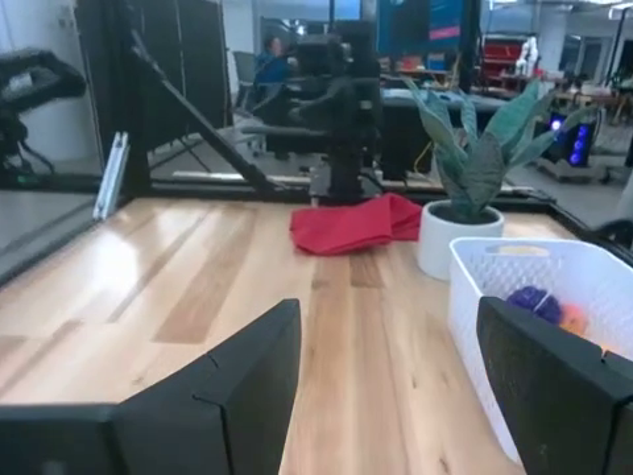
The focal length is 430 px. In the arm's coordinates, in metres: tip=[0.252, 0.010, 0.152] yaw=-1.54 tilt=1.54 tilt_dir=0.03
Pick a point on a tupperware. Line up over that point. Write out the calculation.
Tupperware: at (612, 317)
Spot straight below the gripper: below the image
Gap right in the image ≈ 0.232 m
Gap up in the image ≈ 0.227 m
Image right, in the arm's axes = (cos(yaw), sin(yaw)) = (cos(-1.54), sin(-1.54)) = (0.031, -1.000)
Image up, in the arm's axes = (-sin(yaw), cos(yaw)) = (1.000, 0.031)
Move = gap right * image right + gap up * image up = 0.232 * (0.031, -1.000) + 0.227 * (1.000, 0.031) = (0.234, -0.225) m
Goal = tip + move = (0.252, 0.010) + (0.234, -0.225) = (0.486, -0.215) m
Distance to move = sqrt(0.234^2 + (-0.225)^2) = 0.325 m
Already lined up (within 0.02 m)? 0.325 >= 0.02, so no
